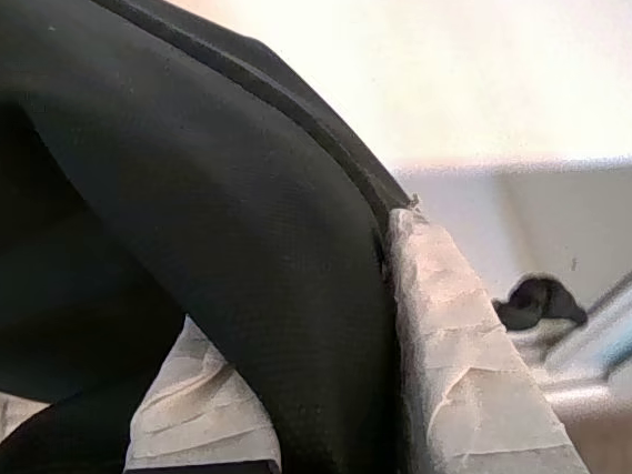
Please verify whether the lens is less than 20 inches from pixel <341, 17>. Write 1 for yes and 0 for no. 0
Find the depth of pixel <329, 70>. Approx. 26.9 inches
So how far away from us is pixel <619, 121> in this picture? Approx. 27.8 inches
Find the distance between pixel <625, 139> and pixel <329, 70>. Approx. 11.2 inches
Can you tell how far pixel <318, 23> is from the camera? Approx. 28.2 inches
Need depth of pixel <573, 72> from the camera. Approx. 29.0 inches
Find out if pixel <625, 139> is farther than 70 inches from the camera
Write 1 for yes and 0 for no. 0
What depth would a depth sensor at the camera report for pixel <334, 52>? Approx. 27.5 inches
